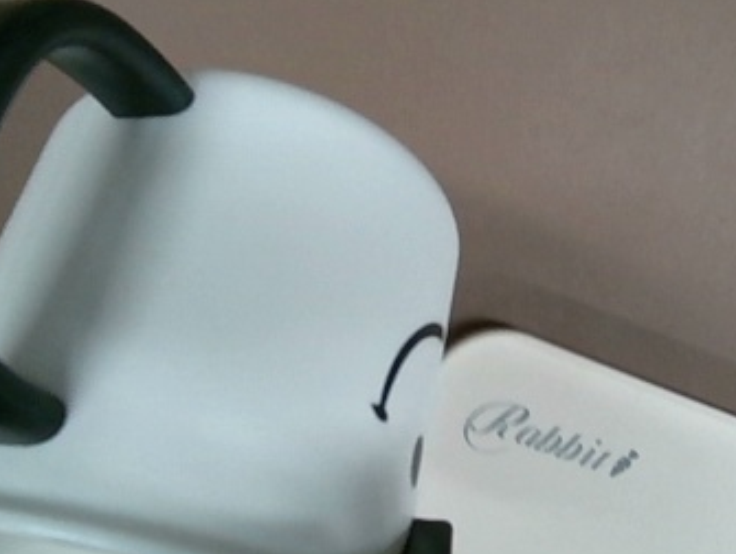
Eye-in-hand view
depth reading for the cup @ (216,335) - 13.0 cm
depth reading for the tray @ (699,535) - 41.7 cm
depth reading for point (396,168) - 16.0 cm
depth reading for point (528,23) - 34.8 cm
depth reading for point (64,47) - 11.0 cm
